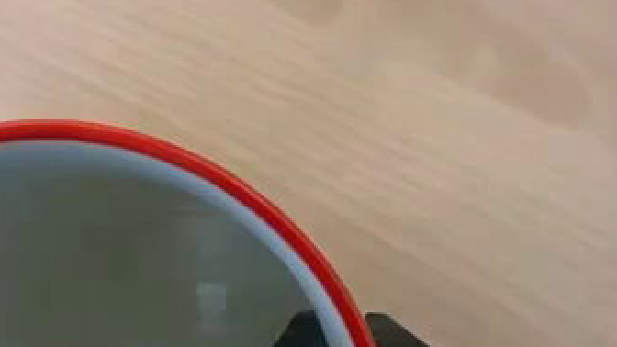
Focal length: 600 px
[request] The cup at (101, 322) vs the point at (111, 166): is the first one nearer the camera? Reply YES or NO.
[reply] NO
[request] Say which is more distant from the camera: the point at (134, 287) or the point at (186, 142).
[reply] It's the point at (186, 142).
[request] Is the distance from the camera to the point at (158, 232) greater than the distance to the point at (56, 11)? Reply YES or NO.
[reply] NO
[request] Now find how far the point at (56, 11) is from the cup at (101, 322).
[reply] Best guess: 15.5 cm.
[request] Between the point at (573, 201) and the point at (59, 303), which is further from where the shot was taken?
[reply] The point at (573, 201) is the more distant one.
